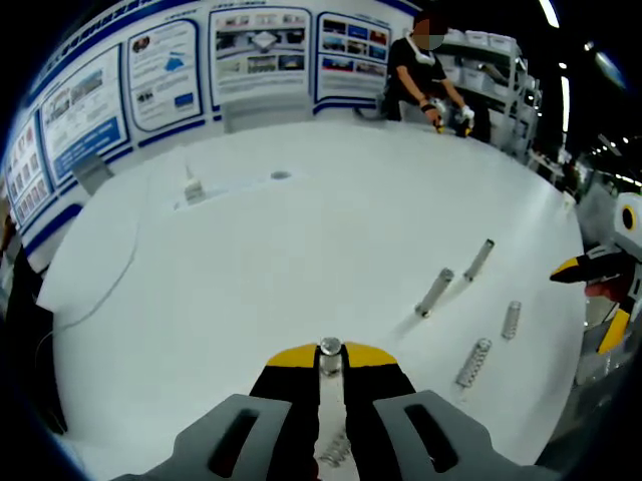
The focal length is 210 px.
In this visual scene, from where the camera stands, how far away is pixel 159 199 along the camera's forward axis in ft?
1.120

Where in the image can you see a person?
[421, 59]

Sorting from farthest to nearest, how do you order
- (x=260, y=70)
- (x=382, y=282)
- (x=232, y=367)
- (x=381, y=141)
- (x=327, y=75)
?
(x=327, y=75) > (x=260, y=70) > (x=381, y=141) > (x=382, y=282) > (x=232, y=367)

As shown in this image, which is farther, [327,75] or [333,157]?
[327,75]

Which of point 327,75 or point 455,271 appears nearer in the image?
point 455,271

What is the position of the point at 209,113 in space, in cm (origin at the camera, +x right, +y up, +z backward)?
(-102.7, 117.4, -142.4)

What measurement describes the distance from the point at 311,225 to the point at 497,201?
0.451m

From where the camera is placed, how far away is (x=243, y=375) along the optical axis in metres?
0.139

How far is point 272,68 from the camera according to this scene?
1.401 meters

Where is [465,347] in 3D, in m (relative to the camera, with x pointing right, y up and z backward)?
(0.135, -0.097, -0.153)

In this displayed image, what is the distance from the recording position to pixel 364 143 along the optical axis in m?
0.598

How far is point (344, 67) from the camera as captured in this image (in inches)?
65.14

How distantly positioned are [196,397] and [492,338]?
0.929ft

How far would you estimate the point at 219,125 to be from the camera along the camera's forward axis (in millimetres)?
1553

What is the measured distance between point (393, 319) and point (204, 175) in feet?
1.545

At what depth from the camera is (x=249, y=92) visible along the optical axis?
1.474 m

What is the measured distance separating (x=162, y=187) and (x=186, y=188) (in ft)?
0.608

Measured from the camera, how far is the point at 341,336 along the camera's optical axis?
0.558 feet
